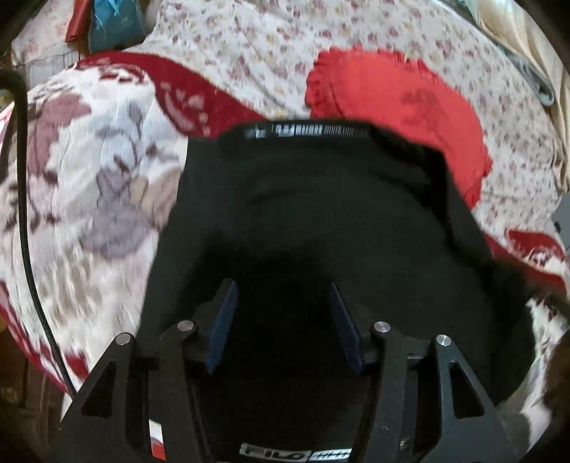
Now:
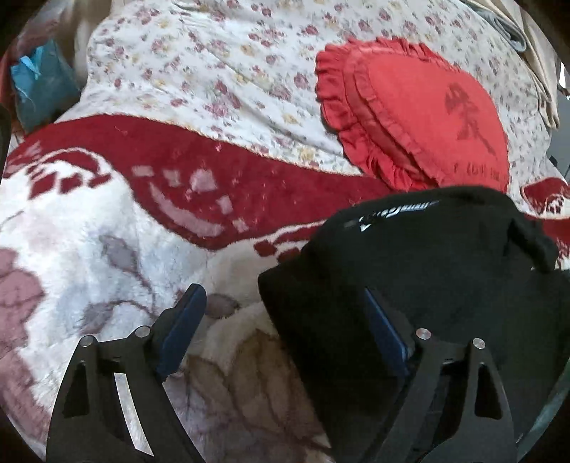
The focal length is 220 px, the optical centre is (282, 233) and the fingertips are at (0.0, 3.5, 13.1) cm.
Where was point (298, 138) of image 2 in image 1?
[279, 103]
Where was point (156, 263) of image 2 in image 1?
[150, 125]
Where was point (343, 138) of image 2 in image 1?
[312, 111]
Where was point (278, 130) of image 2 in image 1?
[268, 95]
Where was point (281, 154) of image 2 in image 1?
[262, 111]
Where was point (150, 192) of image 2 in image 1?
[164, 96]
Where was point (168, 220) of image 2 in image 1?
[167, 112]
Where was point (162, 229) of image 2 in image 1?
[162, 114]
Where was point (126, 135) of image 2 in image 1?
[165, 69]
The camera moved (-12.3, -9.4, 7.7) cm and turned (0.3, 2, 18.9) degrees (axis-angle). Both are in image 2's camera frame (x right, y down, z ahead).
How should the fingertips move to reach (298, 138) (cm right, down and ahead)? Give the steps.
Match in image 1: (279, 103)
Lens distortion: too large to triangulate
Depth ~ 30.2 cm
Right of the camera ~ 2.3 cm
Down from the camera ~ -14.0 cm
From the fingertips = (right, down, depth) - fingertips = (2.3, -14.0, 30.2) - (0.0, 3.5, 13.1) = (2.3, -17.5, 17.1) cm
Between the fingers? no
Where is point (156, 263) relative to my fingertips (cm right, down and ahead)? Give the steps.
Match in image 1: (150, 125)
Lens distortion: too large to triangulate
Depth ~ 13.7 cm
Right of the camera ~ -8.9 cm
Down from the camera ~ 2.1 cm
From the fingertips = (right, down, depth) - fingertips = (-8.9, 2.1, 13.7) - (0.0, 3.5, 13.1) = (-8.9, -1.4, 0.6) cm
Between the fingers? no
